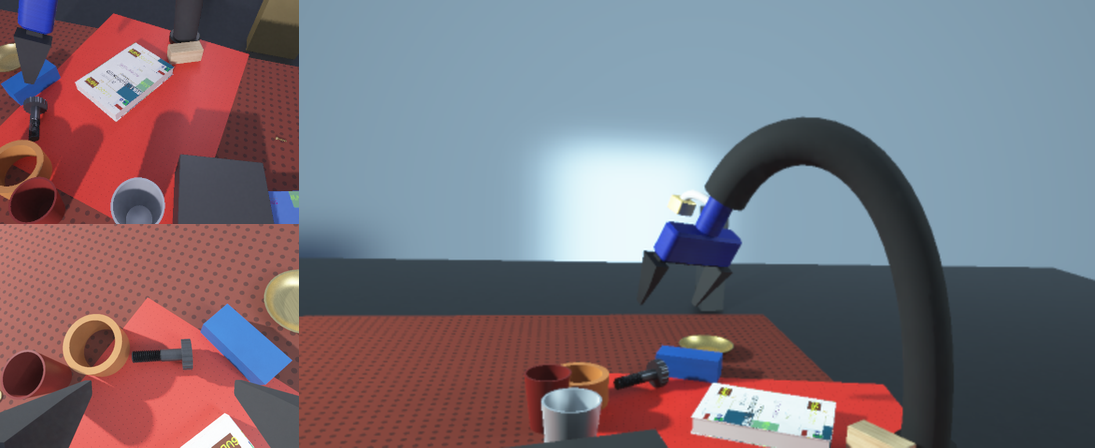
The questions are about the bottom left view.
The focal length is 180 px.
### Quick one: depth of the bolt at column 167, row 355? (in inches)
11.0 in

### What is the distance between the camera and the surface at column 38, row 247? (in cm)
43.0 cm

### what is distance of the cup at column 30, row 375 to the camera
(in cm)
29.9 cm

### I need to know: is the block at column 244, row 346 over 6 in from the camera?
yes

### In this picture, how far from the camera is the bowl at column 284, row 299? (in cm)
30.6 cm

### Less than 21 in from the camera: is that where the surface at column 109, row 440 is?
yes

